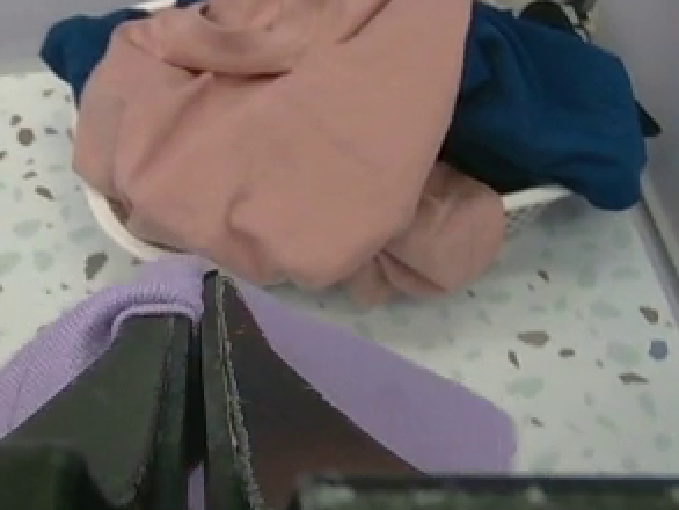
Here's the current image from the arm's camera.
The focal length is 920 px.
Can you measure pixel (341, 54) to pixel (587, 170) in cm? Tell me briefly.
Estimated: 16.6cm.
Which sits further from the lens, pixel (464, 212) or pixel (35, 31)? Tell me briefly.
Pixel (35, 31).
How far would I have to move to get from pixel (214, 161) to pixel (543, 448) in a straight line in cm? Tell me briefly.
Roughly 27.6cm.
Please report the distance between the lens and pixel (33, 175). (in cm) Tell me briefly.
Roughly 68.6cm from the viewpoint.
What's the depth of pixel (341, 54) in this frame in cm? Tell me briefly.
Approximately 56.4cm.
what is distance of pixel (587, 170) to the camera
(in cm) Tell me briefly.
The camera is 58.2cm from pixel (587, 170).
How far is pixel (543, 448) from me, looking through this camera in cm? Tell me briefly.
60.4cm.
